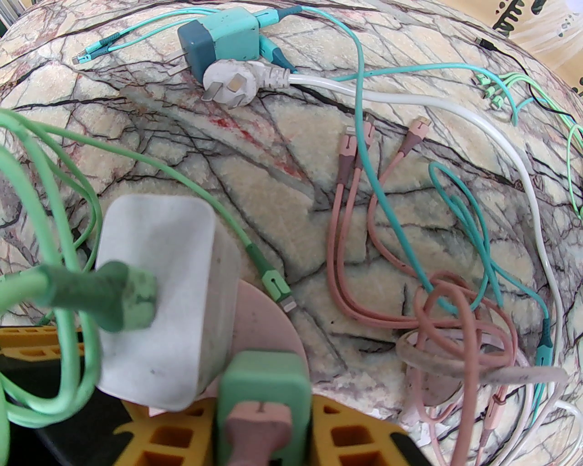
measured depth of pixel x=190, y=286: 7 centimeters
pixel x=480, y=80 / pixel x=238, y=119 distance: 21 centimeters
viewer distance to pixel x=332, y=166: 17 centimeters
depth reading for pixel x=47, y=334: 10 centimeters
